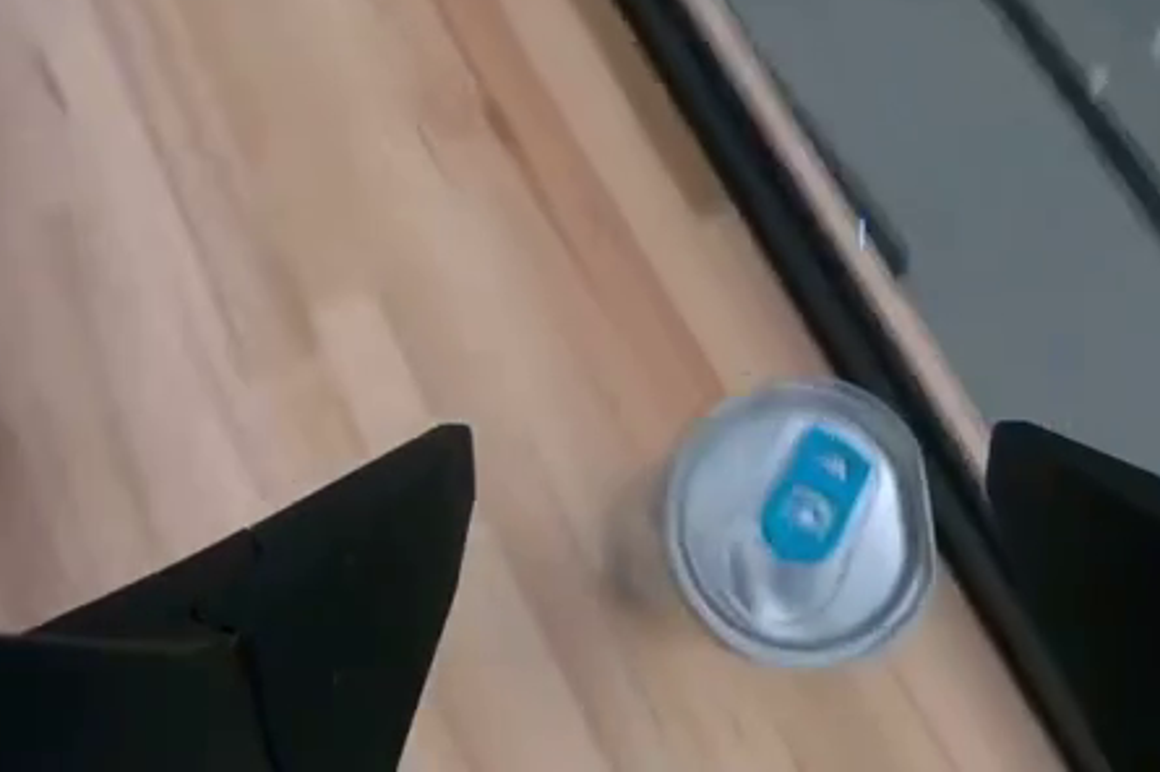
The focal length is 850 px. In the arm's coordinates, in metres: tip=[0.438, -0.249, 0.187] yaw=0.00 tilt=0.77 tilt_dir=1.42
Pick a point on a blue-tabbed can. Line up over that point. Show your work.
Blue-tabbed can: pixel (798, 522)
Where the gripper would land: (677, 515)
Gap right in the picture ≈ 0.023 m
Gap up in the picture ≈ -0.001 m
Picture right, in the arm's axes = (cos(yaw), sin(yaw)) = (cos(0.00), sin(0.00)) = (1.000, 0.000)
Picture up, in the arm's axes = (-sin(yaw), cos(yaw)) = (0.000, 1.000)
Move = gap right × picture right + gap up × picture up = 0.023 × (1.000, 0.000) + (-0.001) × (0.000, 1.000) = (0.023, -0.001) m
Goal = tip + move = (0.438, -0.249) + (0.023, -0.001) = (0.461, -0.250) m
Length of the move = √(0.023² + (-0.001)²) = 0.023 m
Lined up before moving (within 0.02 m)? 0.023 ≥ 0.02, so no
